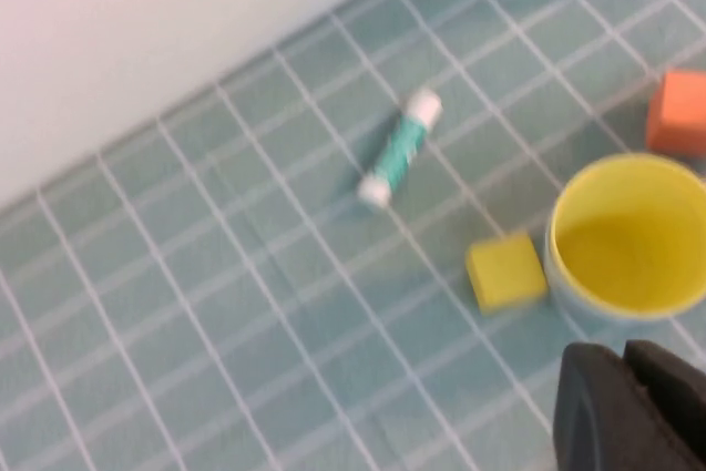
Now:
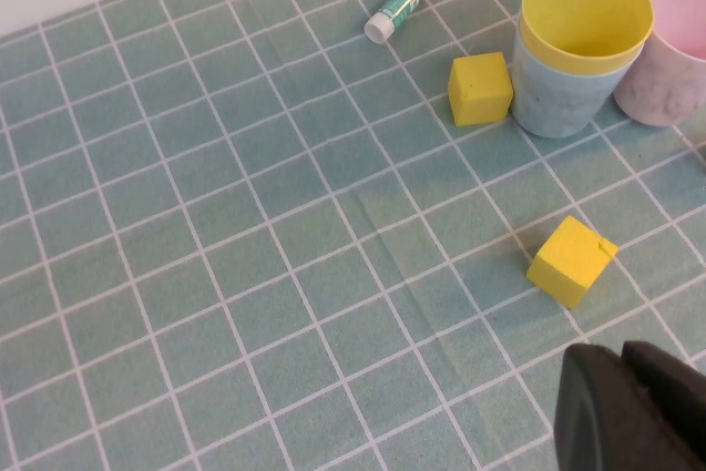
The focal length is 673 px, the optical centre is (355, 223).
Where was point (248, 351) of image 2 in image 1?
out of view
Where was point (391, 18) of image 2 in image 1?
[388, 181]
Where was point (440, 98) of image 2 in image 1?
[458, 275]
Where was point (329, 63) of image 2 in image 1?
[319, 238]
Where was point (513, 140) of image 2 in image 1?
[553, 322]
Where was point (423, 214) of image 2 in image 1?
[458, 437]
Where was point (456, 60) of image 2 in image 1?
[472, 248]
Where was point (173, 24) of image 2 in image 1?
[133, 208]
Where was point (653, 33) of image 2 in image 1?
out of view
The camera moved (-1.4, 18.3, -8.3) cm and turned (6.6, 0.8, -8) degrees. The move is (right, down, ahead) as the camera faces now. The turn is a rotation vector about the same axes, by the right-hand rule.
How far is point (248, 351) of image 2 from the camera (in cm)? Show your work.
Match in image 1: out of view, so can't triangulate
Estimated depth ≈ 42.4 cm
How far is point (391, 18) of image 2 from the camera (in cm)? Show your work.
Match in image 1: (388, 181)
Lens distortion: small
Without the rotation = (388, 181) rotated by (-6.6, -0.8, 8) degrees = (379, 263)
Disparity in y = 263 − 18 = 245 px
Pixels from centre = 263 − 223 = 40 px
Depth = (focal length × move down − pixels from centre × move ahead) / disparity = (673 × 18.3 − 40 × (-8.3)) / 245 = (12315.9 − (-332)) / 245 = 12647.9 / 245 = 51.6 cm
